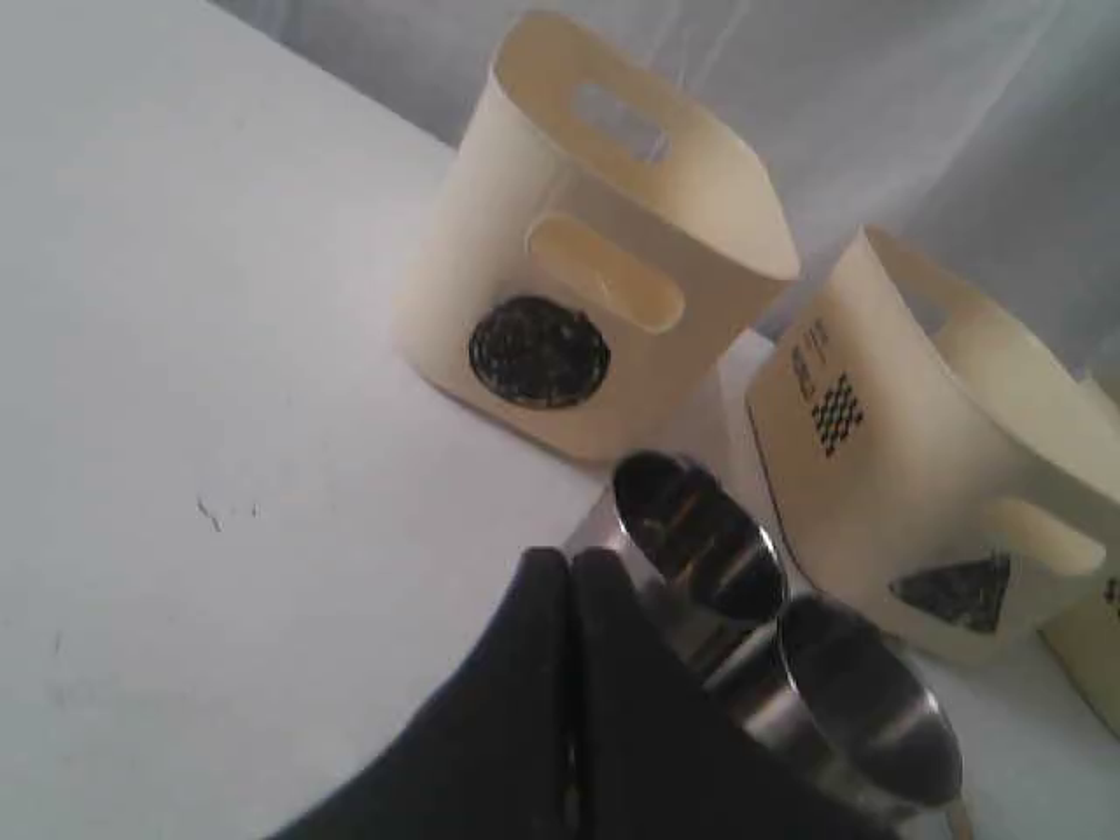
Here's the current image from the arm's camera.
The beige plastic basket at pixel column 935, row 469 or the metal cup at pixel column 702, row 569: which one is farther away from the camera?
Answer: beige plastic basket
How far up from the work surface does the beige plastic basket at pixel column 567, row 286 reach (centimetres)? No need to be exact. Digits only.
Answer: 15
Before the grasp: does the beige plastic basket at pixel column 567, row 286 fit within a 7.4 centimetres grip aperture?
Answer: no
